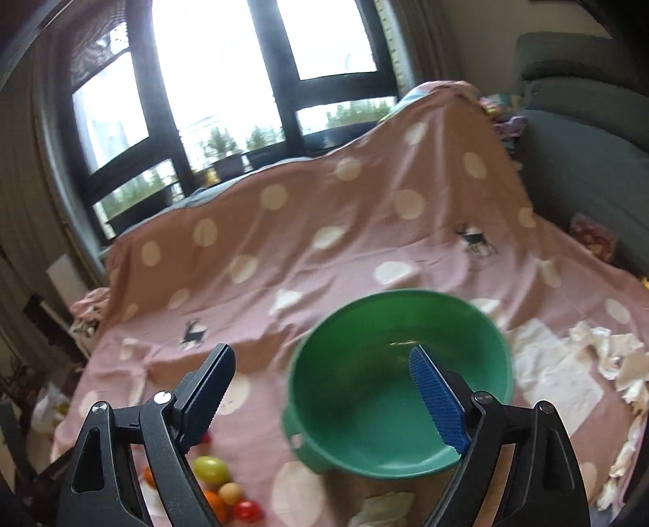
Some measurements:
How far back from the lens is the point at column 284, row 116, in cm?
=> It's about 101.8 centimeters away.
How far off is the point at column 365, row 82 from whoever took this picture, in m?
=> The point at column 365, row 82 sits about 1.004 meters away.
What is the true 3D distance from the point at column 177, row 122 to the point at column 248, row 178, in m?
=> ~0.817 meters
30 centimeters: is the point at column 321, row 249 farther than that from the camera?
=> Yes.
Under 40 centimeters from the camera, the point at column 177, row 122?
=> No.
